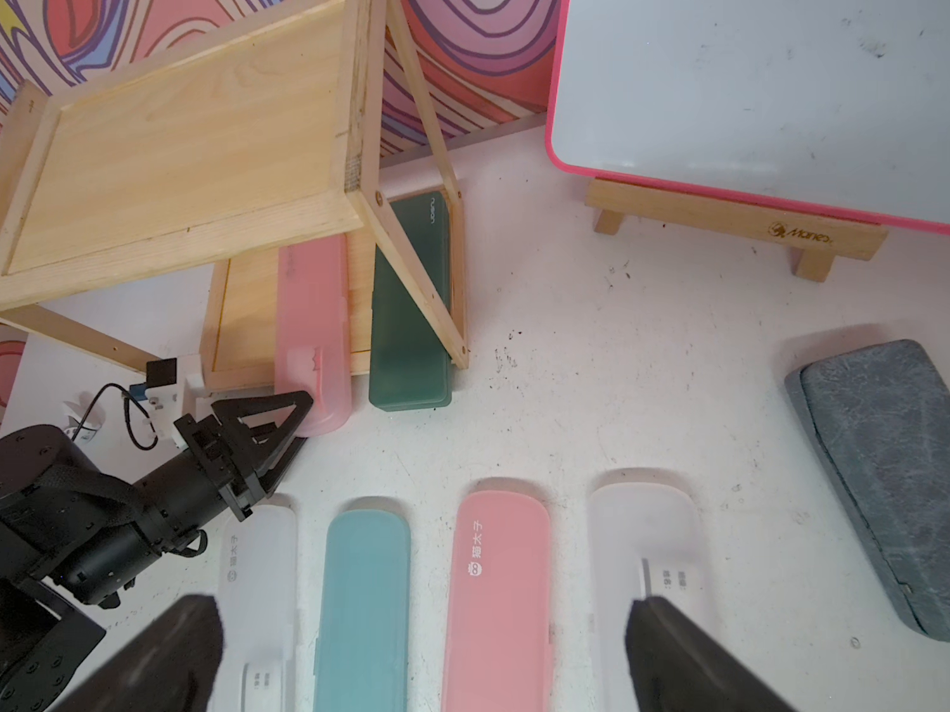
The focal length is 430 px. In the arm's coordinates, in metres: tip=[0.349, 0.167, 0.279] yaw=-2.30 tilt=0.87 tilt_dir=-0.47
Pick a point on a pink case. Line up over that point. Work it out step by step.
Pink case: pixel (499, 645)
Spot straight below the gripper: (528, 576)
Gap right in the image ≈ -0.024 m
Gap up in the image ≈ -0.045 m
Image right, in the arm's axes = (cos(yaw), sin(yaw)) = (cos(-2.30), sin(-2.30)) = (-0.666, -0.746)
Image up, in the arm's axes = (-sin(yaw), cos(yaw)) = (0.746, -0.666)
Move = gap right * image right + gap up * image up = -0.024 * (-0.666, -0.746) + (-0.045) * (0.746, -0.666) = (-0.018, 0.048) m
Target = tip + move = (0.349, 0.167) + (-0.018, 0.048) = (0.331, 0.215) m
Distance to move = sqrt((-0.018)^2 + 0.048^2) = 0.051 m
Lined up already (within 0.02 m)? 0.051 >= 0.02, so no
